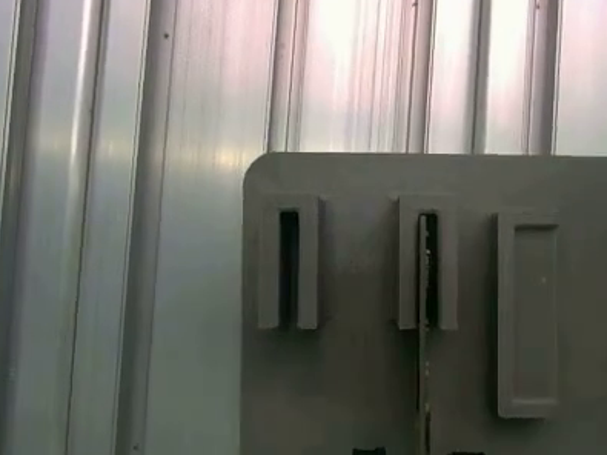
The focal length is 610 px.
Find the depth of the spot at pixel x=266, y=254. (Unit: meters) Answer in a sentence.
From where the picture was taken, the spot at pixel x=266, y=254 is about 0.162 metres away.
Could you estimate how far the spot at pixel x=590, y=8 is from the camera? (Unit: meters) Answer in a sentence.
The camera sees the spot at pixel x=590, y=8 at a depth of 0.184 metres.
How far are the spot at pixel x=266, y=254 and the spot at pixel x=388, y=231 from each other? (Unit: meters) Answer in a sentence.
The distance of the spot at pixel x=266, y=254 from the spot at pixel x=388, y=231 is about 0.038 metres.
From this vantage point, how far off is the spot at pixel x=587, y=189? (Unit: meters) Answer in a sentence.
The distance from the camera to the spot at pixel x=587, y=189 is 0.173 metres.
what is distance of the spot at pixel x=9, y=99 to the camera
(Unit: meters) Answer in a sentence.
The camera sees the spot at pixel x=9, y=99 at a depth of 0.197 metres.
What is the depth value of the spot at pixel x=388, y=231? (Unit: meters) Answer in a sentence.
Measured from the camera, the spot at pixel x=388, y=231 is 0.178 metres away.
